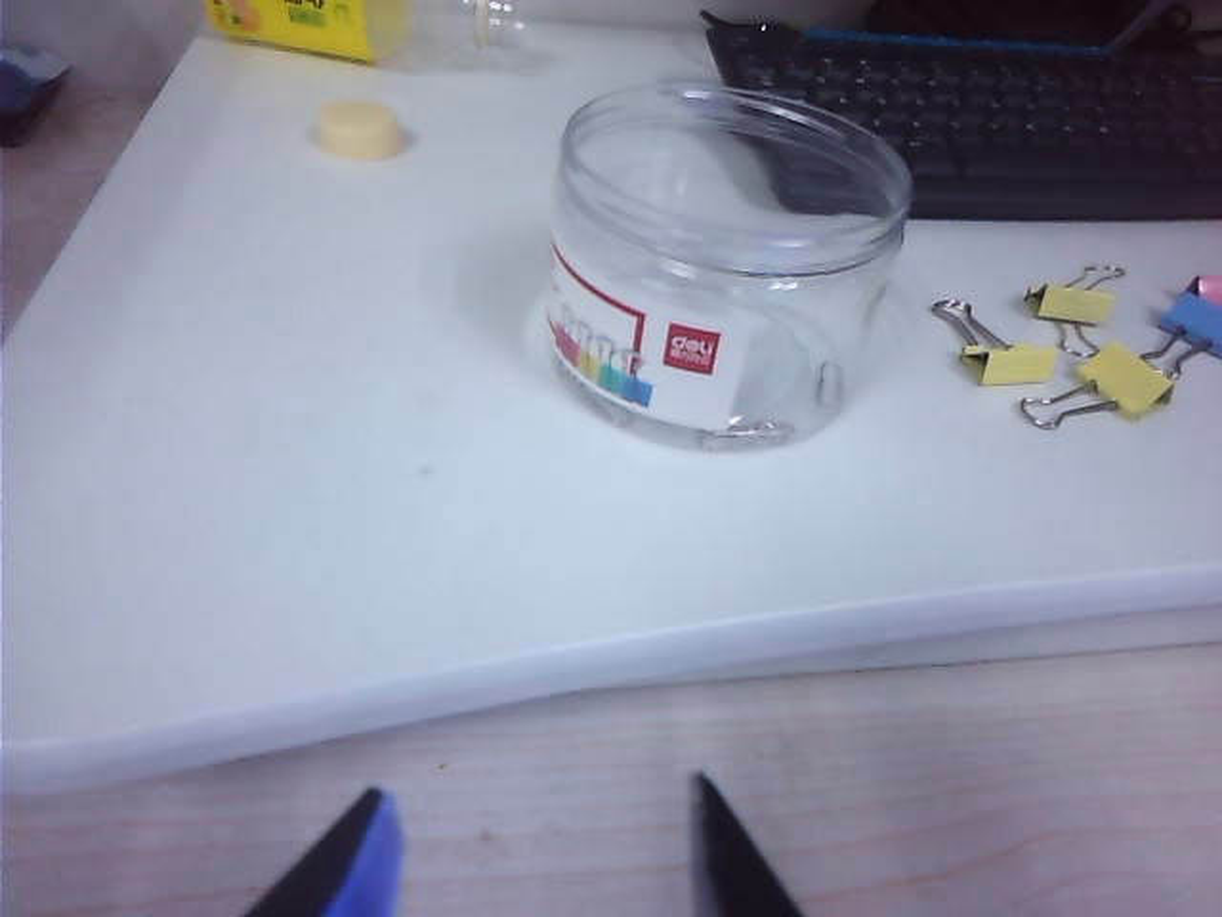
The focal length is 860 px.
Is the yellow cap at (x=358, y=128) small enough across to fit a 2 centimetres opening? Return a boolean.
False
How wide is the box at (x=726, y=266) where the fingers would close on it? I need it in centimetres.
9 centimetres wide.
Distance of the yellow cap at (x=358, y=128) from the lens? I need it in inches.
The camera is 14 inches from the yellow cap at (x=358, y=128).
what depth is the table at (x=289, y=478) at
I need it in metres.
It's about 0.22 metres away.
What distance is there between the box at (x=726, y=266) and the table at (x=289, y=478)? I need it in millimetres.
Roughly 122 millimetres in a straight line.
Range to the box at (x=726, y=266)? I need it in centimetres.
It's roughly 21 centimetres from the lens.
